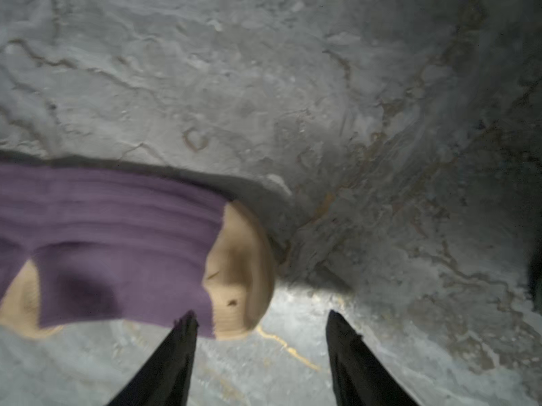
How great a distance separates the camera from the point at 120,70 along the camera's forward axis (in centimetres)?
12.2

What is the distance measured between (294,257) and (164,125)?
9.9cm

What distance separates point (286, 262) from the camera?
0.13 metres

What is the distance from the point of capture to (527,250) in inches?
4.47

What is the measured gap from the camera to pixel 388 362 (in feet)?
0.43

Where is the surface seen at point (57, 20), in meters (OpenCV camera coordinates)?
(-0.120, -0.097, 0.121)

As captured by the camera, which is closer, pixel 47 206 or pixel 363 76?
pixel 363 76

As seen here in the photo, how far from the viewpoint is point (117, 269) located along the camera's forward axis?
134 mm

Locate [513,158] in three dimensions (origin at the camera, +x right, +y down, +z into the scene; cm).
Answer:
(11.0, -1.9, 10.8)

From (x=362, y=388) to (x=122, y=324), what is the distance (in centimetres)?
15.0

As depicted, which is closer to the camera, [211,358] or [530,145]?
[530,145]

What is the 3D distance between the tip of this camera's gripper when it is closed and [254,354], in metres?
0.06

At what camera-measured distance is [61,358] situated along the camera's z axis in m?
0.16

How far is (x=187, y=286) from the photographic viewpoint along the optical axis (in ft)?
0.44

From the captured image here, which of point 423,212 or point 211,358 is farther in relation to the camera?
point 211,358

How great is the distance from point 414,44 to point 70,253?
8.28 inches

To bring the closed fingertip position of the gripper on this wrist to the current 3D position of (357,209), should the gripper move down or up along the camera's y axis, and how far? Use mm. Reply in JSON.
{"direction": "up", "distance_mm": 45}

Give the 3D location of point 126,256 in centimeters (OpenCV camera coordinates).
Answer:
(-8.6, 3.0, 13.4)

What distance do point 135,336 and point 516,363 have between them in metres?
0.21

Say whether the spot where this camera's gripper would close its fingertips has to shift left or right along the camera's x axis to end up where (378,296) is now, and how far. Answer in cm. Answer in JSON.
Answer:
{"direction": "right", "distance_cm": 6.2}

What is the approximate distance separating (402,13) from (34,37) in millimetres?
198

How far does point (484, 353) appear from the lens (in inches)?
4.84

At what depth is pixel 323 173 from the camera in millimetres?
119

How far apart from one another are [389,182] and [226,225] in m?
0.08

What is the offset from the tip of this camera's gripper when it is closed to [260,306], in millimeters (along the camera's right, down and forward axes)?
(-1, 1, 23)
